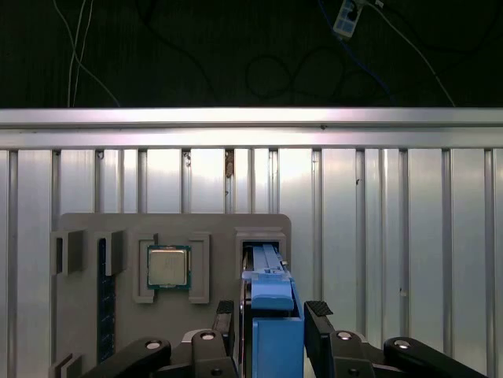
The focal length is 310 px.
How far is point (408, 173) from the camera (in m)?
0.286
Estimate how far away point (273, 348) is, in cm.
12.4
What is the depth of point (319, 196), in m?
0.287
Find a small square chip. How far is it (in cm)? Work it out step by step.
Location: (168, 260)
Edges: (148, 266), (189, 266)
Size in pixels = 189 - 148 = 41 px
True size ≈ 3.5 cm
Depth = focal length × true size / size in pixels = 310 × 3.5 / 41 = 26.5 cm
